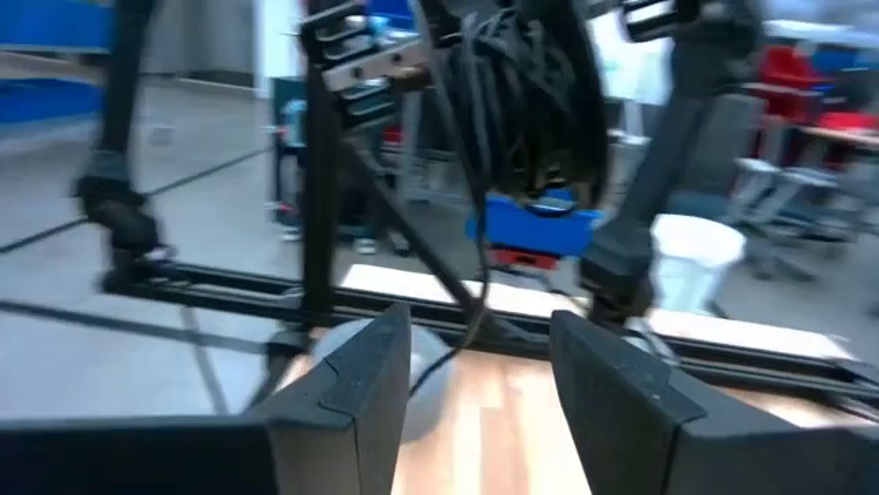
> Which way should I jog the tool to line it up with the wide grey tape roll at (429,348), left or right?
left
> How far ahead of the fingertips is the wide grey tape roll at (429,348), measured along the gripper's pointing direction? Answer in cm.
about 29.6 cm
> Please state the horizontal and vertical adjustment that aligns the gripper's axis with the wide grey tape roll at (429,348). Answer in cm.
2.4 cm left, 19.9 cm down
